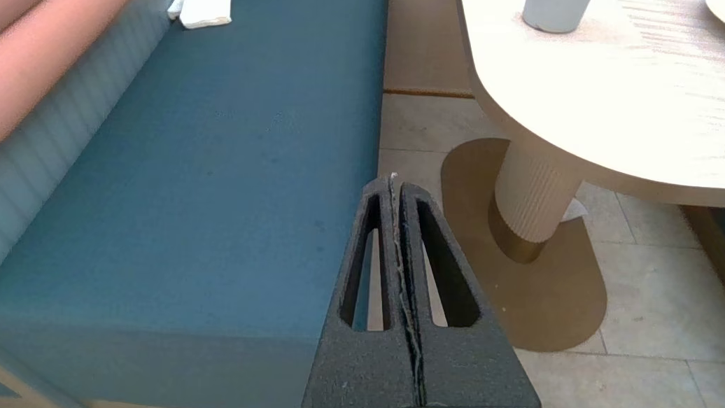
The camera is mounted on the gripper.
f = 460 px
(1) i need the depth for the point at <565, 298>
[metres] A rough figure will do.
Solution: 1.08
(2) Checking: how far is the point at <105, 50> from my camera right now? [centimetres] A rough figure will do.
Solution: 83
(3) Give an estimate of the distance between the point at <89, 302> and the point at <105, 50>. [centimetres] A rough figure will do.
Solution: 52
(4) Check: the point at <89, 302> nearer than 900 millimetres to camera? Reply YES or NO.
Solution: YES.
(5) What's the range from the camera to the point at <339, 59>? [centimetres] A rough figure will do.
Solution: 94
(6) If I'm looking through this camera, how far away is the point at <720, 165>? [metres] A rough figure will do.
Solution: 0.36
